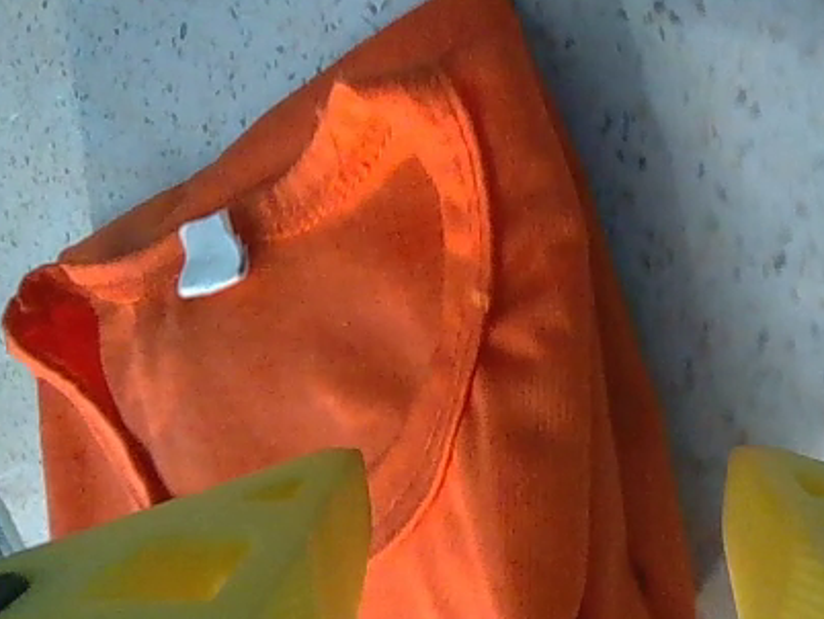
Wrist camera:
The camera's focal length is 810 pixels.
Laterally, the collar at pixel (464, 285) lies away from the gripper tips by 0.013 m to the left.
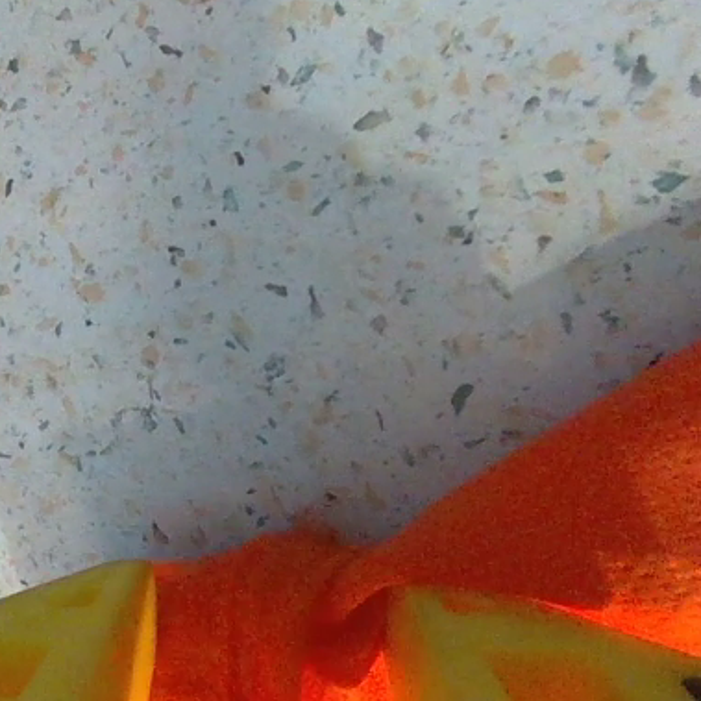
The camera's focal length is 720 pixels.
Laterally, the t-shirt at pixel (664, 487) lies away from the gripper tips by 0.044 m to the right.
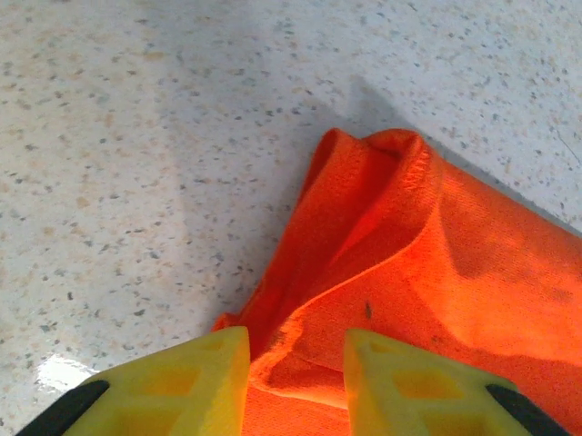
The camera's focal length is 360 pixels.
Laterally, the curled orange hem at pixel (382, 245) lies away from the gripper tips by 0.034 m to the right.
